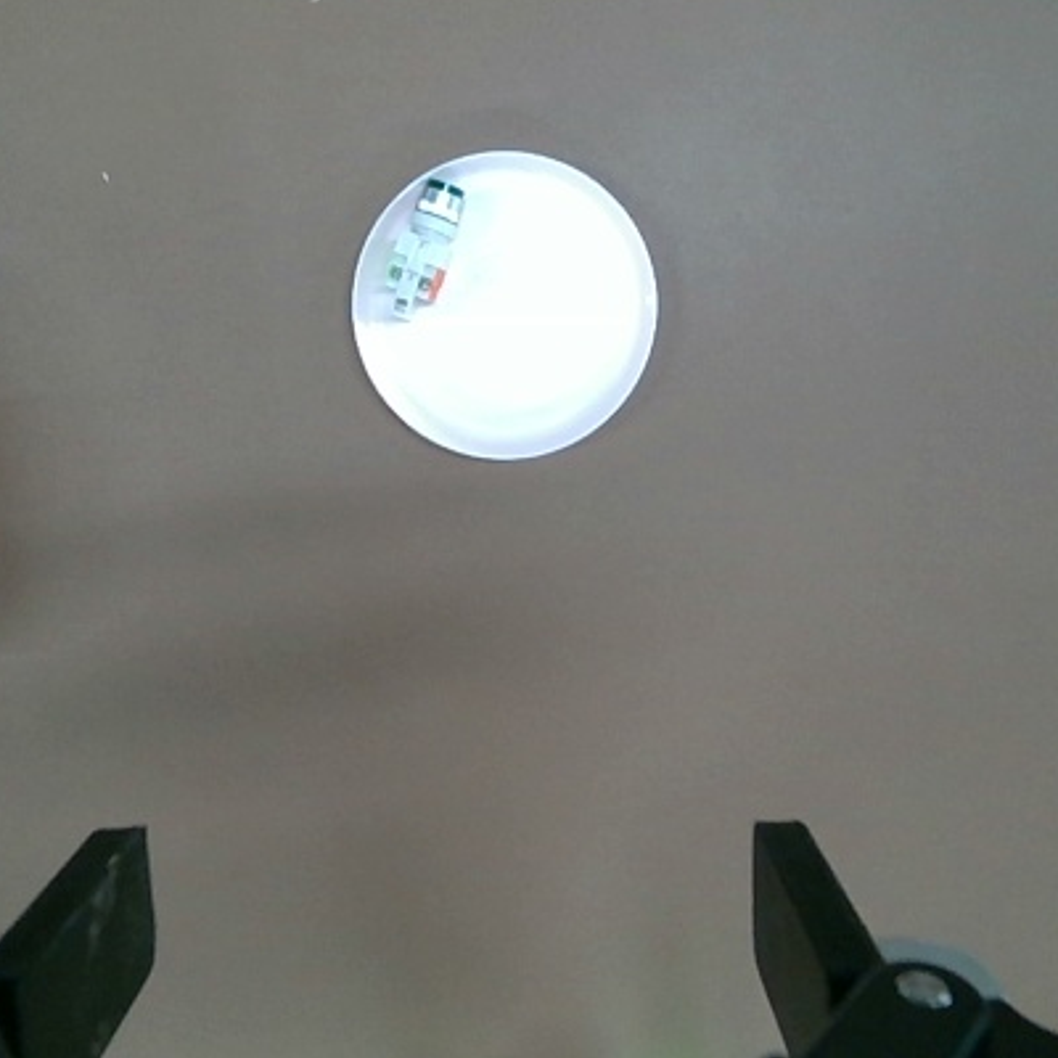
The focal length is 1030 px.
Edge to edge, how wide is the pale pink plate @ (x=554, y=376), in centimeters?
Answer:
18.5 centimeters
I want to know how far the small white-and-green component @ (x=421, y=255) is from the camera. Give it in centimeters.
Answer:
59.9 centimeters
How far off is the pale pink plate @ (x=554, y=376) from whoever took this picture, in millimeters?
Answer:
634 millimeters
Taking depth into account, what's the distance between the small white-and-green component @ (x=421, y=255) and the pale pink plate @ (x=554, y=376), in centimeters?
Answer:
11.0 centimeters
